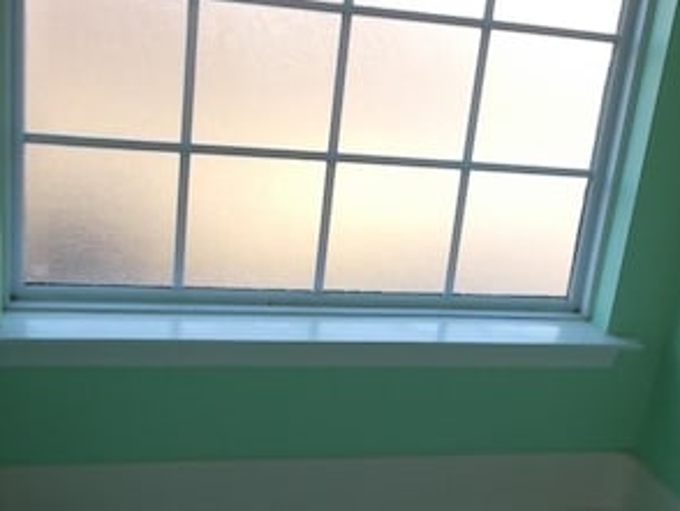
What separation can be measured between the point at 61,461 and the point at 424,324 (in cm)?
65

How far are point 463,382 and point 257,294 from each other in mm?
392

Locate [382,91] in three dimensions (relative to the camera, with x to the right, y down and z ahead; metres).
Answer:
(0.07, -0.27, 1.85)

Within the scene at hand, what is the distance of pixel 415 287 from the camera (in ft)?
6.44

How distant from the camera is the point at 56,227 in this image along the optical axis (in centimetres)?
180

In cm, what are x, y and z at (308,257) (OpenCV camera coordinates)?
(-5, 1, 190)

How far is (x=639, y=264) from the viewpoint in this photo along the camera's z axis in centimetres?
190

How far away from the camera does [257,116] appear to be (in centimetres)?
181

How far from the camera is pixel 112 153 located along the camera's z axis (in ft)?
5.81

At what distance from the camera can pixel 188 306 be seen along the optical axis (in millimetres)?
1863

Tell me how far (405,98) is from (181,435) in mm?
684

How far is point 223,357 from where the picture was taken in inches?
70.0

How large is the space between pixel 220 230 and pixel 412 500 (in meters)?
0.60

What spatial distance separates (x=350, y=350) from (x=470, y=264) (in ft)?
1.00

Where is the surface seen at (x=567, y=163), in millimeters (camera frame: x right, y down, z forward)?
(412, -167, 1953)

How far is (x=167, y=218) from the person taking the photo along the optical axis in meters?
1.83

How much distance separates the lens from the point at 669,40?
1794 millimetres

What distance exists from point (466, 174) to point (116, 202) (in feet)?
1.95
